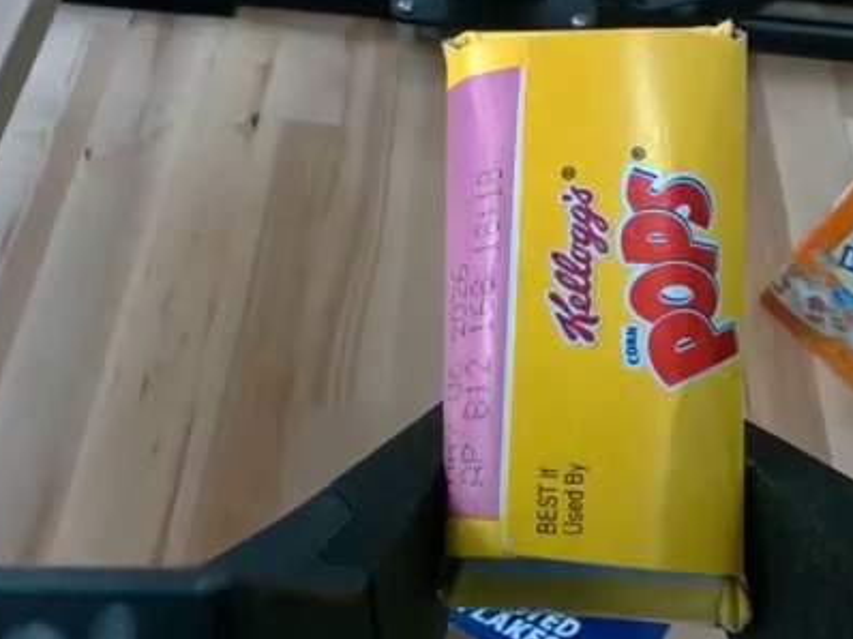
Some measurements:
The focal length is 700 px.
Query: At a 7.3 cm opening, is the yellow cereal box located at [594, 159] narrow enough for the gripper fingers? (yes/no)
Result: Yes.
Query: Give the horizontal direction the yellow cereal box located at [594, 159] has to move in to be centred in the image.
Result: Left.
